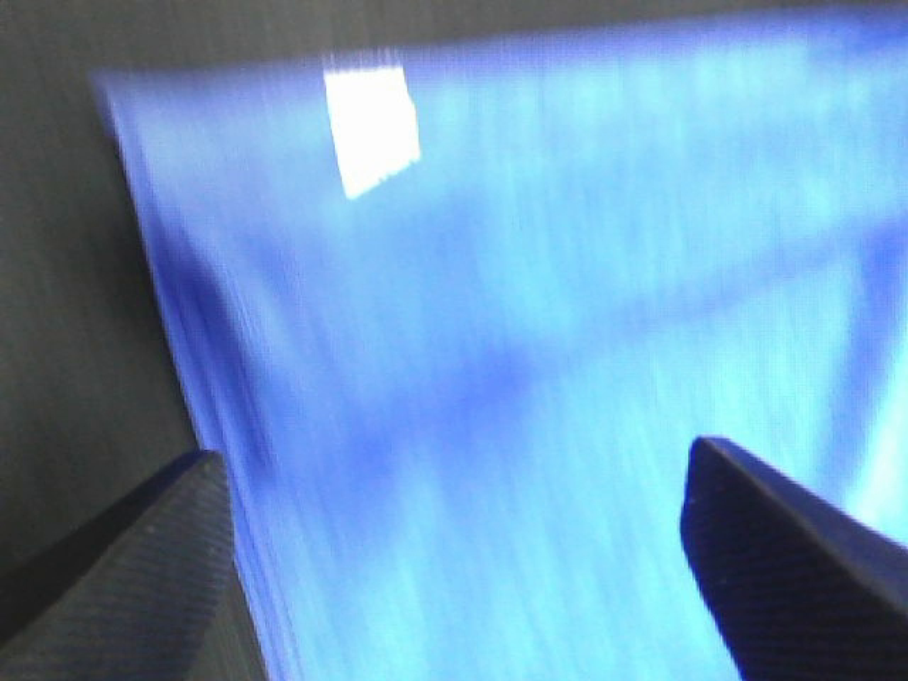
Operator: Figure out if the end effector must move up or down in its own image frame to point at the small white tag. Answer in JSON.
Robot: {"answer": "up"}
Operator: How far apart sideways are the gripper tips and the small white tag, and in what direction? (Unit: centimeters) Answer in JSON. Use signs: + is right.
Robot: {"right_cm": -2.2}
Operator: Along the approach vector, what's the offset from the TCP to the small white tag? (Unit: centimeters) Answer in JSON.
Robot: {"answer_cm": 11.2}
